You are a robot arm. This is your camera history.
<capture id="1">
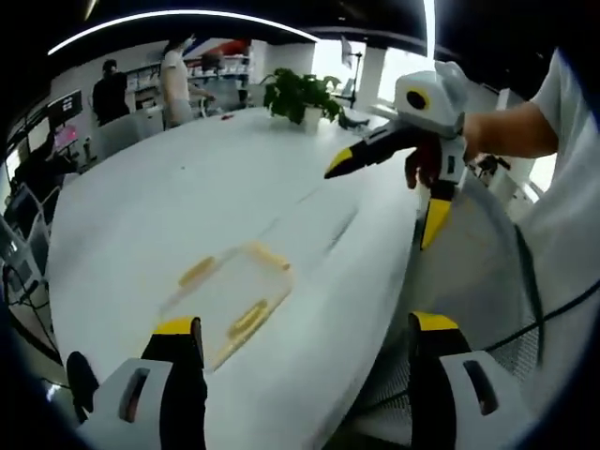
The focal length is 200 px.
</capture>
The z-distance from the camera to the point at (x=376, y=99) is 174.9 inches.
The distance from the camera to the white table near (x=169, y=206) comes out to 13.8 inches.
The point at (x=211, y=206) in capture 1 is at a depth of 14.4 inches.
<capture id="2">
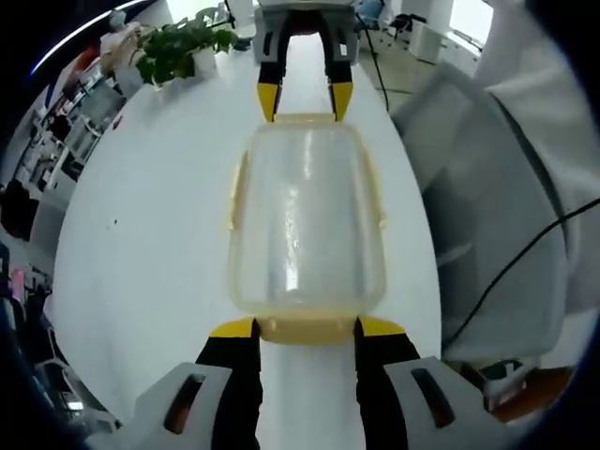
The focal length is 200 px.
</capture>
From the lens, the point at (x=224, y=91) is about 16.6 inches away.
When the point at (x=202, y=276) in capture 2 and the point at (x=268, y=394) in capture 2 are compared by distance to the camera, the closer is the point at (x=268, y=394) in capture 2.
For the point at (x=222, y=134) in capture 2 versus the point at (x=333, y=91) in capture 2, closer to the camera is the point at (x=333, y=91) in capture 2.
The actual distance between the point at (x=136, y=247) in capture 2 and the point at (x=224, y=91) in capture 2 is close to 17.5 inches.
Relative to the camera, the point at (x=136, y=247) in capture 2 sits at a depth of 10.4 inches.
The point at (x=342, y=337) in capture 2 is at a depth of 4.7 inches.
